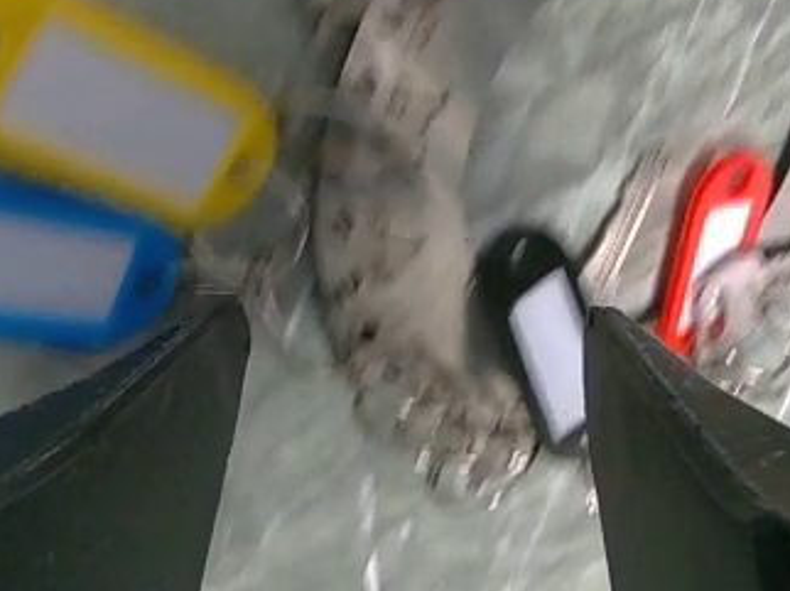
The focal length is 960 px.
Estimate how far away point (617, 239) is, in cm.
19.3
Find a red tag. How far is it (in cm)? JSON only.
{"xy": [729, 197], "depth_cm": 19.9}
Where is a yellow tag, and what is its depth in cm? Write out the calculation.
Position in the image: (33, 77)
Opposite edges: (49, 182), (131, 19)
Size in pixels = sqrt((131 - 49)**2 + (182 - 19)**2) = 182 px
Physical size ~ 2.4 cm
Distance = focal length * physical size / size in pixels = 960 * 2.4 / 182 = 12.7 cm
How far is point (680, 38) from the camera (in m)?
0.179
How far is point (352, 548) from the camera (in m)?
0.192
